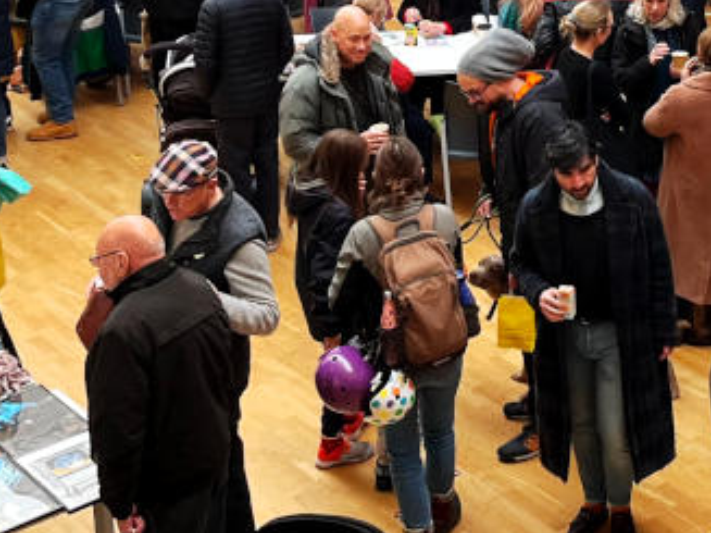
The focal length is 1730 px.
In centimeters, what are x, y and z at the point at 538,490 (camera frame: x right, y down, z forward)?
(69, 84, 656)

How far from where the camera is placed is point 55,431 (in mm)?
5807

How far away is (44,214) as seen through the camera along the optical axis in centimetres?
953

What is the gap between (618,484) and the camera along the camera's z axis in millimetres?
5988

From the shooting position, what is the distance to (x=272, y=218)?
8796 mm

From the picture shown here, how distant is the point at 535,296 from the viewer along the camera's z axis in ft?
18.0

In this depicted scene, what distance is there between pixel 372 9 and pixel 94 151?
276 cm

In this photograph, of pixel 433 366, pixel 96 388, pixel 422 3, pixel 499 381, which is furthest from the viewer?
pixel 422 3

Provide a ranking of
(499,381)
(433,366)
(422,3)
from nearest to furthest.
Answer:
(433,366) → (499,381) → (422,3)

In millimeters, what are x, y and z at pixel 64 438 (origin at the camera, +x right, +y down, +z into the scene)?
(-911, 539, 5764)

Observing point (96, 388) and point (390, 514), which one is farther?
point (390, 514)

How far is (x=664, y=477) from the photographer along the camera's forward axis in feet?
21.7

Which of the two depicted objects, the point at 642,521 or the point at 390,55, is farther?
the point at 390,55

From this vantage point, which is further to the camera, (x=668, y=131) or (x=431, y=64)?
(x=431, y=64)

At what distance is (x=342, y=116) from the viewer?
7.08 m

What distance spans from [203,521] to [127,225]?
88 centimetres

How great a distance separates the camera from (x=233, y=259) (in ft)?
17.3

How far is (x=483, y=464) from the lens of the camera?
22.3ft

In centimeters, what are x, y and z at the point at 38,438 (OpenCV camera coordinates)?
(-99, 54, 578)

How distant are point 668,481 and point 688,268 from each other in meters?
0.92

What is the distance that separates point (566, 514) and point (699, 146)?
58.9 inches

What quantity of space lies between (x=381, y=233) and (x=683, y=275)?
195cm

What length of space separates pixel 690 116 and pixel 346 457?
6.14 ft
